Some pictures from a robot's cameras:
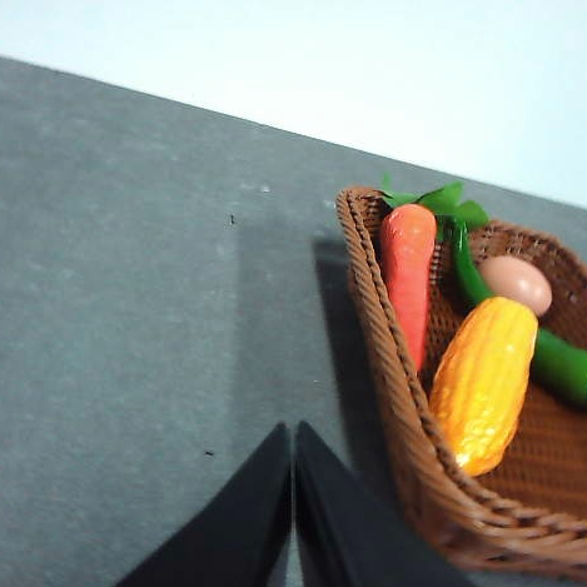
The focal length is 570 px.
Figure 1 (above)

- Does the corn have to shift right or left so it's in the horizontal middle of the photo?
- Left.
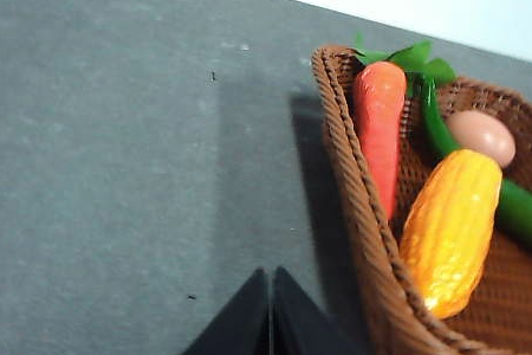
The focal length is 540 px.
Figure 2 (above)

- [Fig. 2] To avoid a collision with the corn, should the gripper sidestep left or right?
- Left.
